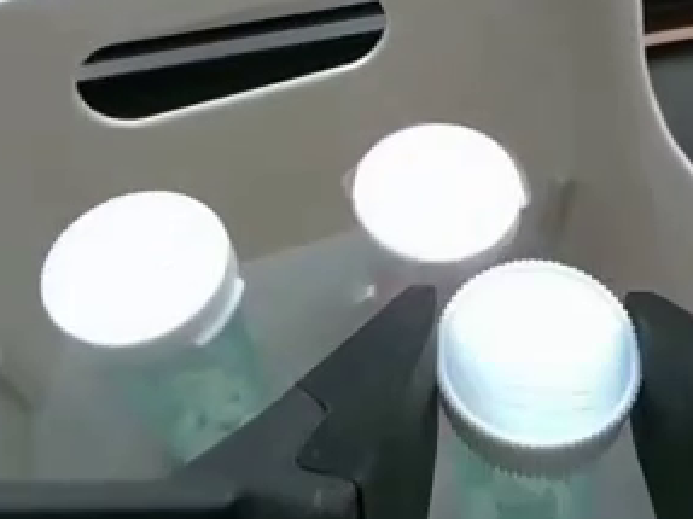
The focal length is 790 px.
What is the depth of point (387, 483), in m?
0.069
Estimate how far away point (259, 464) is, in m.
0.060
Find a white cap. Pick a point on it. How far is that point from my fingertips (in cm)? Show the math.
Where the fingertips would meet: at (536, 322), depth ~ 11.0 cm
White cap: at (539, 348), depth ~ 9.3 cm
Forward = object depth - fingertip depth = 9.3 - 11.0 = -1.7 cm
Right of the fingertips ~ -0.1 cm
Down from the fingertips ~ 0.0 cm
Distance = sqrt(forward**2 + right**2 + down**2) = sqrt((-1.7)**2 + (-0.1)**2 + 0.0**2) = 1.7 cm
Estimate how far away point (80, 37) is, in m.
0.140
